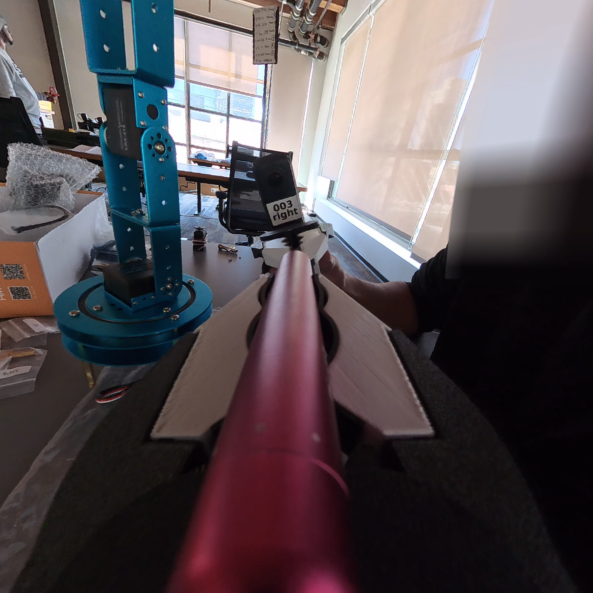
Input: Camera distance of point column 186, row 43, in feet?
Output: 16.1
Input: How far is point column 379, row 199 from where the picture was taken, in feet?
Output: 10.1
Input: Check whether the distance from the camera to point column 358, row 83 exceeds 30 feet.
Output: No
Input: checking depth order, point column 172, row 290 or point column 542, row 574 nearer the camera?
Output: point column 542, row 574
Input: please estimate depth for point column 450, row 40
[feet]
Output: 7.0
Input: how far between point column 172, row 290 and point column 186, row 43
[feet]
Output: 22.0
